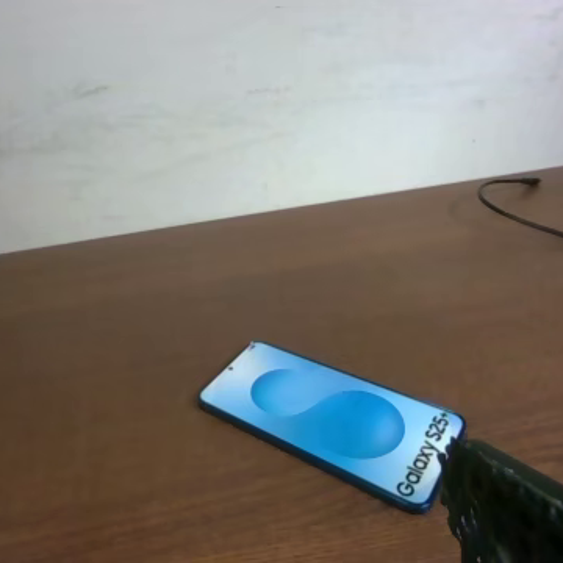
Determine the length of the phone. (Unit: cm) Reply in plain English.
The length of the phone is about 15.4 cm.
